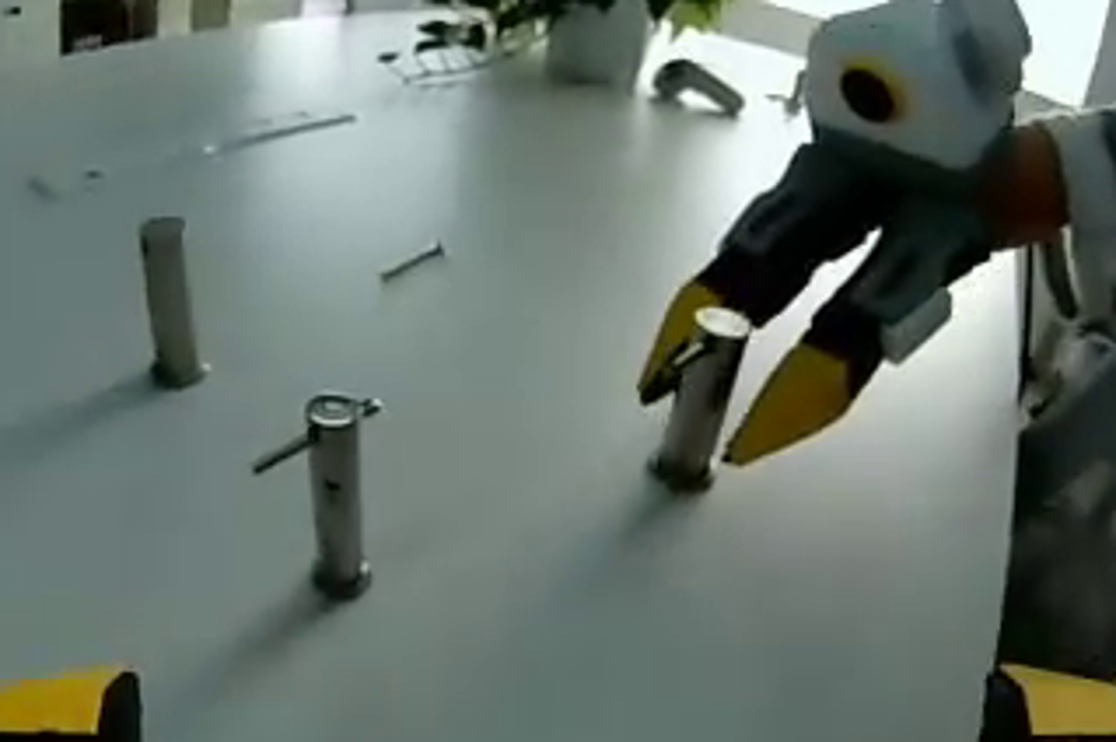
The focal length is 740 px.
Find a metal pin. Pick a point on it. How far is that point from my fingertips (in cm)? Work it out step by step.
Where the fingertips would meet: at (571, 709), depth ~ 11.6 cm
Metal pin: at (711, 358), depth ~ 24.8 cm
Forward = object depth - fingertip depth = 24.8 - 11.6 = 13.2 cm
Right of the fingertips ~ 5.1 cm
Down from the fingertips ~ -5.9 cm
Straight-line distance = sqrt(forward**2 + right**2 + down**2) = sqrt(13.2**2 + 5.1**2 + (-5.9)**2) = 15.3 cm
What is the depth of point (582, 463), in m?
0.27
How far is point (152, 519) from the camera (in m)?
0.21
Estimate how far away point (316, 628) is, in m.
0.19
